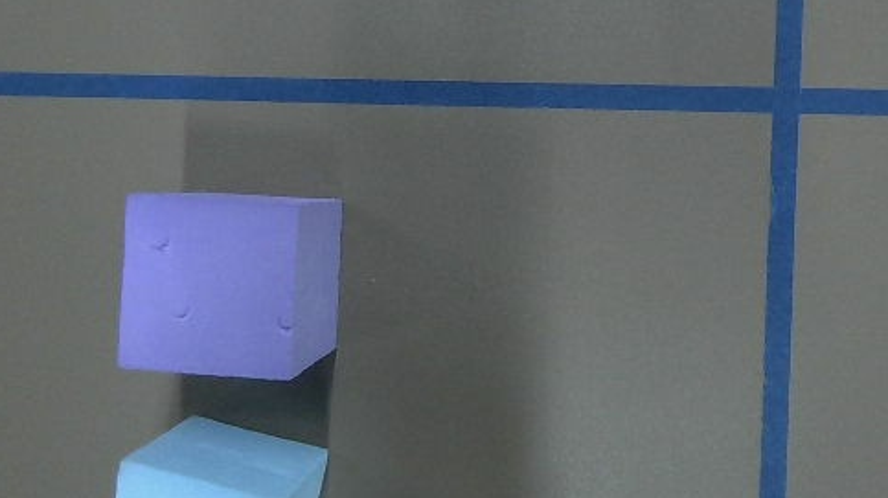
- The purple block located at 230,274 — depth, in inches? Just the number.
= 11.3
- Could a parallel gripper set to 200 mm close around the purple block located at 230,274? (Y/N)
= Y
